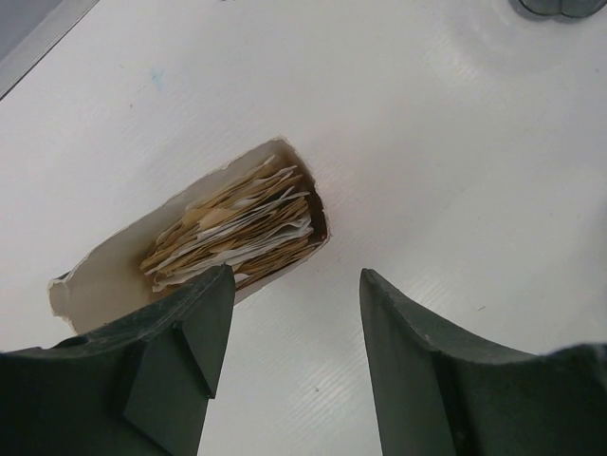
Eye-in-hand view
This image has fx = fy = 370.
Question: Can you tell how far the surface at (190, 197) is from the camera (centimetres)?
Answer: 18.3 centimetres

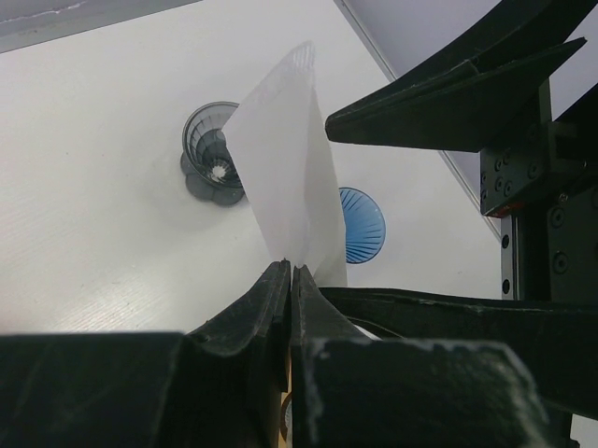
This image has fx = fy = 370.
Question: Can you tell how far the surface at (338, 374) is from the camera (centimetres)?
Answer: 3.2 centimetres

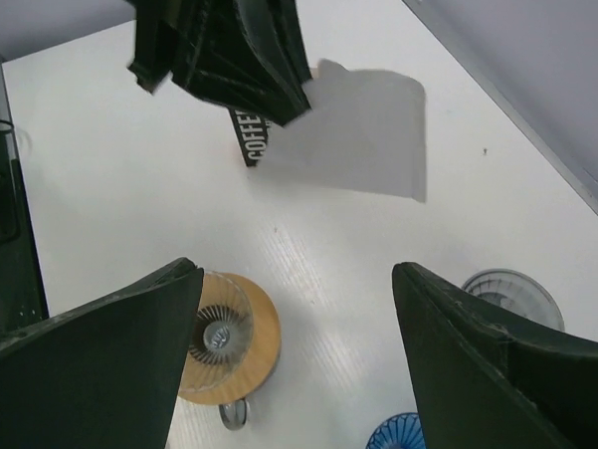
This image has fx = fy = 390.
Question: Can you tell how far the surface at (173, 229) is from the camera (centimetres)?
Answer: 52.9 centimetres

